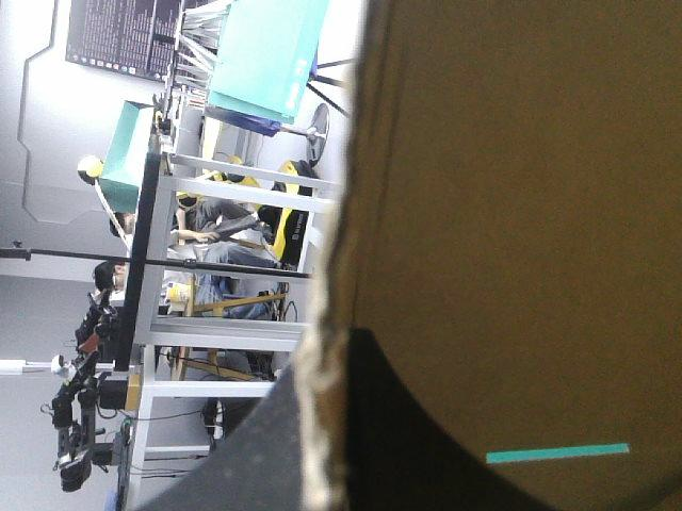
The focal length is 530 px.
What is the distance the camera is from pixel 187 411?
7.274 feet

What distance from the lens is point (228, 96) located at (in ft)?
5.485

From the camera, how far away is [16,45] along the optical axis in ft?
11.974

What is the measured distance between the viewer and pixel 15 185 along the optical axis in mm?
3778

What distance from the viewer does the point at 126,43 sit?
12.538ft

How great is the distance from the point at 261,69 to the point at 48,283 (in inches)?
118.19

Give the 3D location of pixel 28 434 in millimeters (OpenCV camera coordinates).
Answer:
(-1719, 1150, 2968)

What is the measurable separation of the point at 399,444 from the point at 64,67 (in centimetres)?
430.0

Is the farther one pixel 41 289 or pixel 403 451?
pixel 41 289

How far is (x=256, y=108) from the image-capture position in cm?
170.1

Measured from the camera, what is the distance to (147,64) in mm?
3863

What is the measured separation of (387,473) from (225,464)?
0.020 metres

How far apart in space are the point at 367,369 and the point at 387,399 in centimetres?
1.0

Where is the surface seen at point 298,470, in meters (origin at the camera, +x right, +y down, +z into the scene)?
(-0.005, 0.030, 0.066)

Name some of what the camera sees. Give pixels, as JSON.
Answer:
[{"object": "board", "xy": [512, 213]}]

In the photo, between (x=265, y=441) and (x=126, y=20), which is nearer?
(x=265, y=441)

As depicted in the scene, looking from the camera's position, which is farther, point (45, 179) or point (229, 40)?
point (45, 179)

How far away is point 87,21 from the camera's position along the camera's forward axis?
3.743 m
